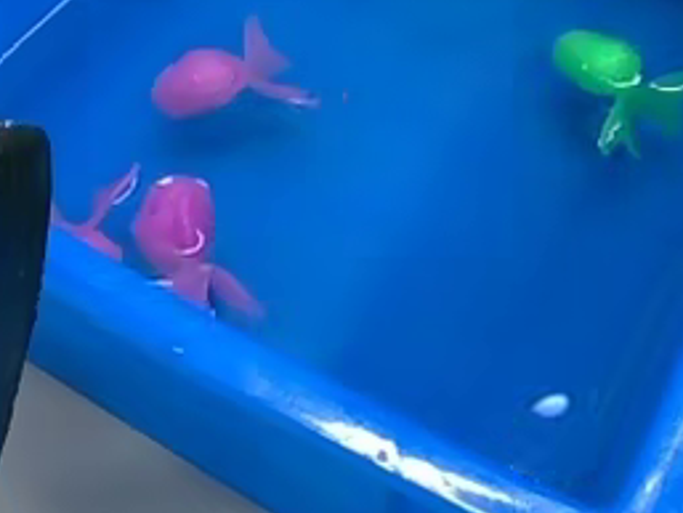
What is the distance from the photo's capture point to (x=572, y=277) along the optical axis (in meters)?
0.23

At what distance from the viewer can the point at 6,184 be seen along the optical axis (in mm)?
85

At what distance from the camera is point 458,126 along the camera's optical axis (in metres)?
0.25

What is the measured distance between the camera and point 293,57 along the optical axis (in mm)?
266

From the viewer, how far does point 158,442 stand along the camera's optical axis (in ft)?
0.70

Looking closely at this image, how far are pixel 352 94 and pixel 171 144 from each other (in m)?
0.05

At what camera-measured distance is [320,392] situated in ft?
0.48

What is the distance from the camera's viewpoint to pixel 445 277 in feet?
0.76

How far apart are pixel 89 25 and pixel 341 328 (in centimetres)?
10.3

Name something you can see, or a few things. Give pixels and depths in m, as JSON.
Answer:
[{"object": "tiny plastic toy fish", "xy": [224, 75], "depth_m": 0.250}]

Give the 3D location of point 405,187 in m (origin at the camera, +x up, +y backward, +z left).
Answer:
(0.016, -0.243, -0.015)

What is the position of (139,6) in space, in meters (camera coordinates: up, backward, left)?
(0.065, -0.268, 0.052)

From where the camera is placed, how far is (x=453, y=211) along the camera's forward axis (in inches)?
9.43

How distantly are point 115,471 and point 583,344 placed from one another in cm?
10.0
